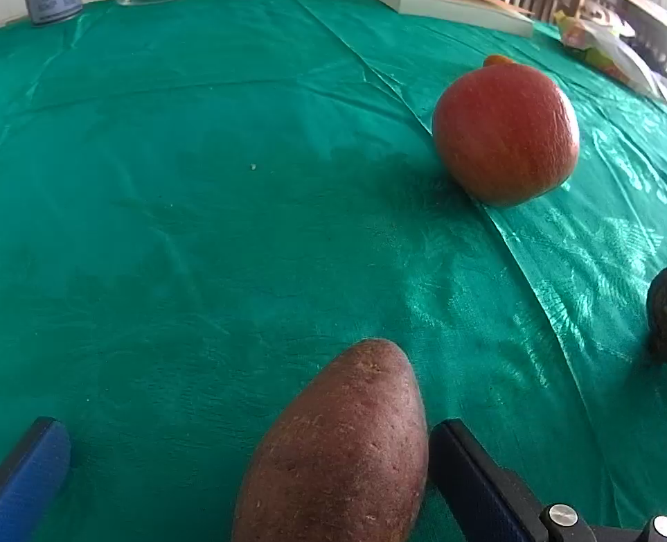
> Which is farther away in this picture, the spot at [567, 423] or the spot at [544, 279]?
The spot at [544, 279]
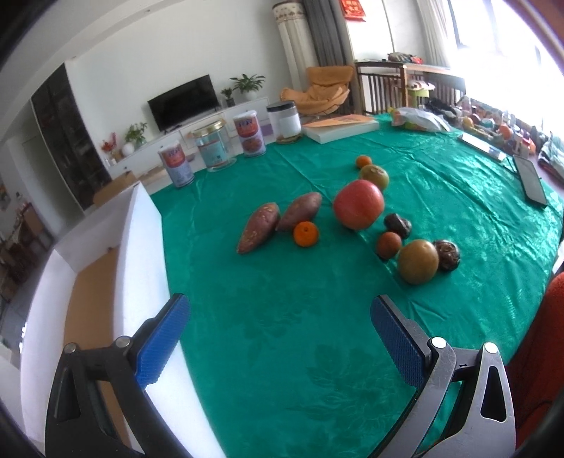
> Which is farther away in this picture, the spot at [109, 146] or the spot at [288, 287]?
The spot at [109, 146]
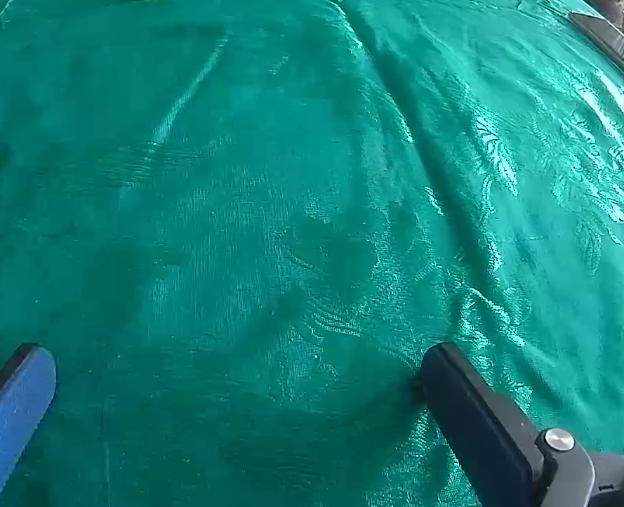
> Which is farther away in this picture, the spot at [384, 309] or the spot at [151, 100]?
The spot at [151, 100]
